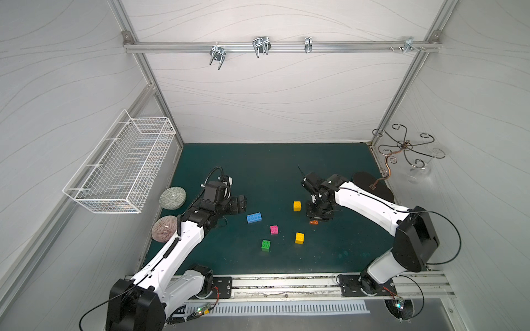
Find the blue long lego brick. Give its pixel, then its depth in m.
(252, 218), 0.916 m
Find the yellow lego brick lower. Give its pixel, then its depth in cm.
(299, 237), 83.5 cm
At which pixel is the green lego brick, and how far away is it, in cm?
(266, 244), 81.8 cm
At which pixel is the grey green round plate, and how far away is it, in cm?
(171, 198), 97.7 cm
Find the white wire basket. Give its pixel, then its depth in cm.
(116, 175), 69.3 cm
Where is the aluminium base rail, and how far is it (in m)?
(415, 286), 0.683 m
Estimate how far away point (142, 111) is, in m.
0.841
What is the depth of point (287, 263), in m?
0.807
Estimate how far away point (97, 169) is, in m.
0.620
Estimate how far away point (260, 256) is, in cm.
82.8
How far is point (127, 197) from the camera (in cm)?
54.7
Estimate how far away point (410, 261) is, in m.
0.453
